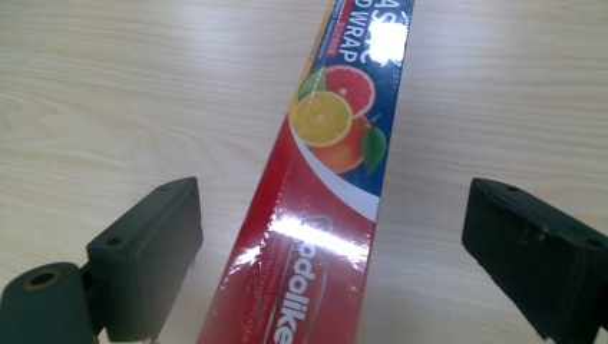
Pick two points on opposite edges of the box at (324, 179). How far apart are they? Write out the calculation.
Actual size ≈ 4.8 cm
Edge pixels: (270, 158), (379, 200)
Apparent size = √((379 - 270)² + (200 - 158)²) = 117 px
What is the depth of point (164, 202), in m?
0.081
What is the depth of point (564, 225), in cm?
6.9
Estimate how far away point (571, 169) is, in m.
0.178
